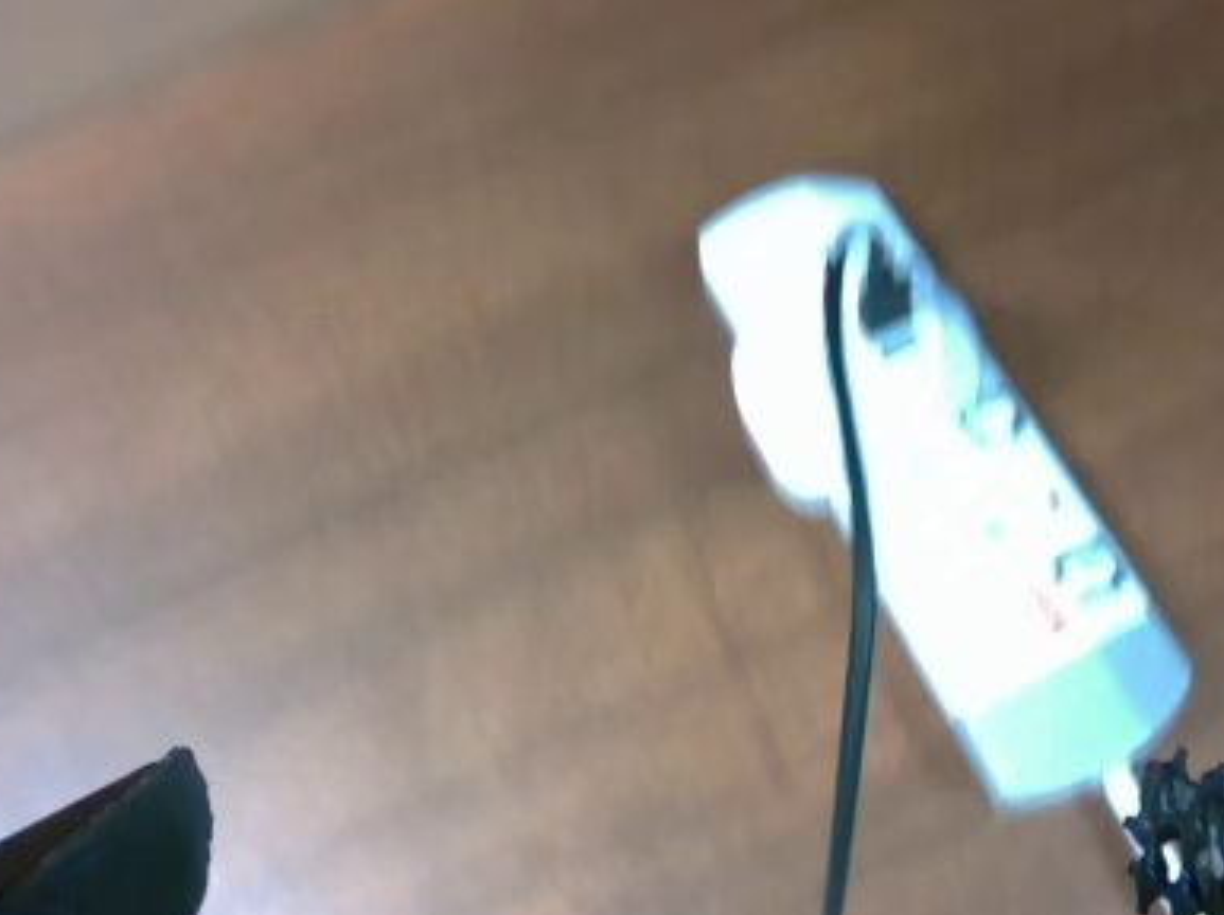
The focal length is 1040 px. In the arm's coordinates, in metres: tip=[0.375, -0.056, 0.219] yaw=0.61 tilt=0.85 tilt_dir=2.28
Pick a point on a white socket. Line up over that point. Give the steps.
White socket: pixel (939, 522)
Spot straight below the gripper: (796, 868)
Error right in the picture ~ 0.046 m
Error up in the picture ~ 0.095 m
Picture right, in the arm's axes = (cos(yaw), sin(yaw)) = (cos(0.61), sin(0.61)) = (0.820, 0.573)
Picture up, in the arm's axes = (-sin(yaw), cos(yaw)) = (-0.573, 0.820)
Move = error right * picture right + error up * picture up = 0.046 * (0.820, 0.573) + 0.095 * (-0.573, 0.820) = (-0.017, 0.104) m
Target = tip + move = (0.375, -0.056) + (-0.017, 0.104) = (0.358, 0.048) m
Length of the move = sqrt((-0.017)**2 + 0.104**2) = 0.105 m
Already lined up (within 0.02 m)? 0.105 >= 0.02, so no
